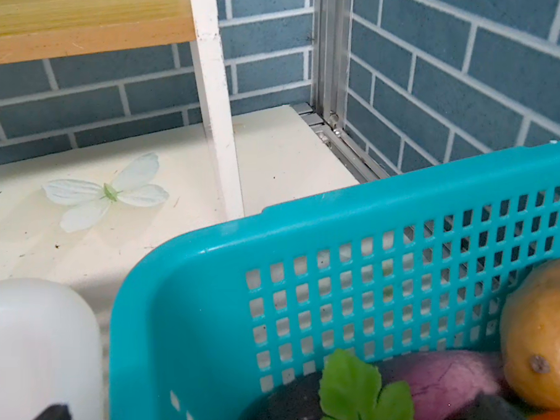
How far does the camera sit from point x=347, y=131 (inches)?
21.0 in.

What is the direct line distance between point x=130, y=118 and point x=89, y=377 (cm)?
37.5 cm.

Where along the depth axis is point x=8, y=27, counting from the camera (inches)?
7.3 in.

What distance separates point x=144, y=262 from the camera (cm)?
15.8 cm.

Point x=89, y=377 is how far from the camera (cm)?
12.7 cm.

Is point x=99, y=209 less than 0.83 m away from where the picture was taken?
Yes.

